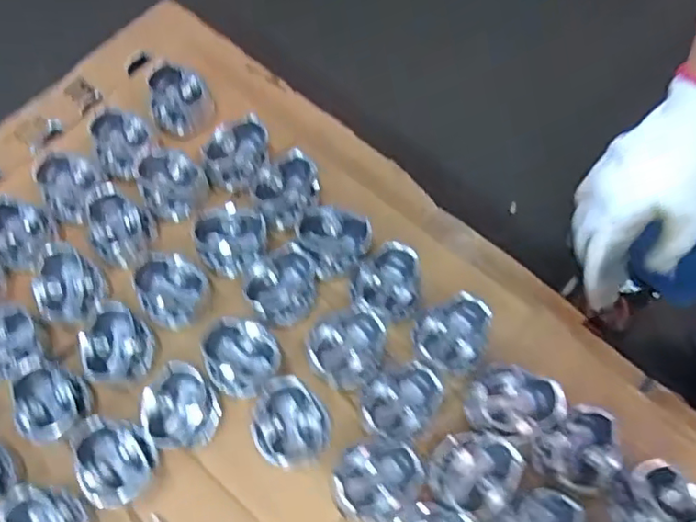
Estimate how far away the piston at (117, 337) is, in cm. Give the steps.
Edges: (117, 302), (117, 383)
Real span ≈ 8.0 cm
Span in the image = 383 − 302 = 81 px
Focal length ≈ 590 px
Distance from the camera = focal length × real span / span in the image = 590 × 8.0 / 81 = 58.3 cm
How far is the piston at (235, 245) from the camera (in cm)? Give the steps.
Edges: (230, 200), (230, 279)
Real span ≈ 8.2 cm
Span in the image = 279 − 200 = 79 px
Distance from the camera = focal length × real span / span in the image = 590 × 8.2 / 79 = 61.2 cm
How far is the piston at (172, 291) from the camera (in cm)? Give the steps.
Edges: (134, 289), (211, 289)
Real span ≈ 7.8 cm
Span in the image = 211 − 134 = 77 px
Distance from the camera = focal length × real span / span in the image = 590 × 7.8 / 77 = 59.8 cm
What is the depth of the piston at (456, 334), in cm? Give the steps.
Edges: (461, 292), (461, 377)
Real span ≈ 8.1 cm
Span in the image = 377 − 292 = 85 px
Distance from the camera = focal length × real span / span in the image = 590 × 8.1 / 85 = 56.2 cm
